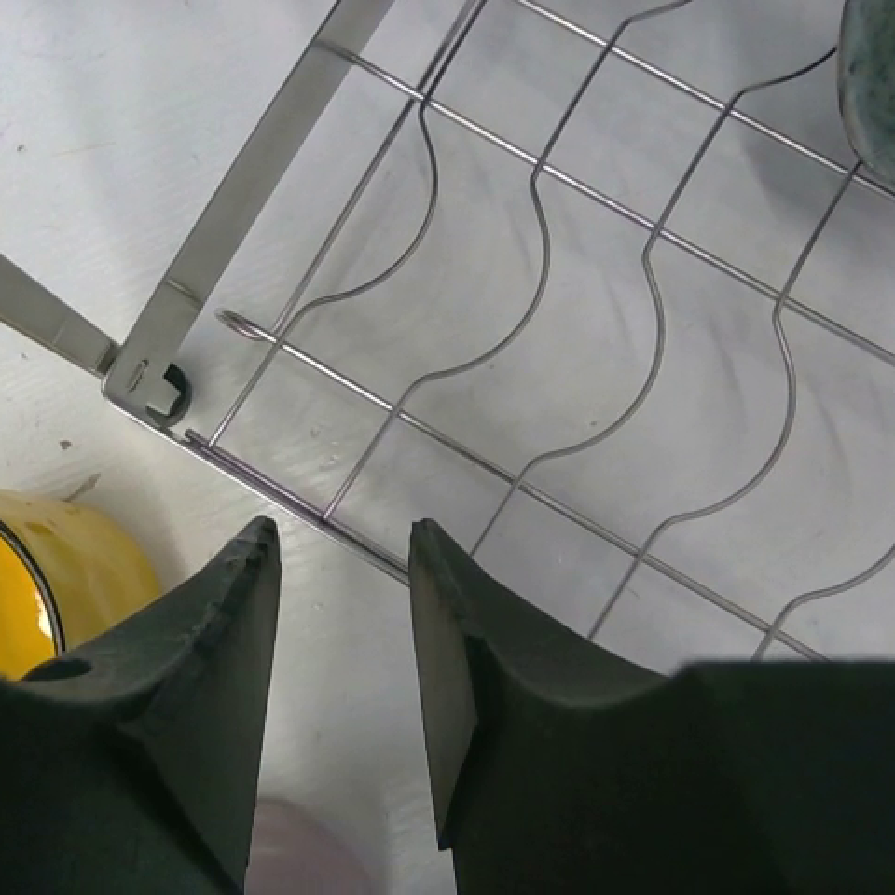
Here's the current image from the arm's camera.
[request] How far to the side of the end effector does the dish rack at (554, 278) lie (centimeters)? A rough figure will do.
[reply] It comes to 7 centimeters to the right.
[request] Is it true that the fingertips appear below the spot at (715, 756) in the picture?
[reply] No.
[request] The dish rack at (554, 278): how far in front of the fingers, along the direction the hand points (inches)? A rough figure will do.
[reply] 5 inches from the fingertips.
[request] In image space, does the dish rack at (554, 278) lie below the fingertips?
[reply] No.
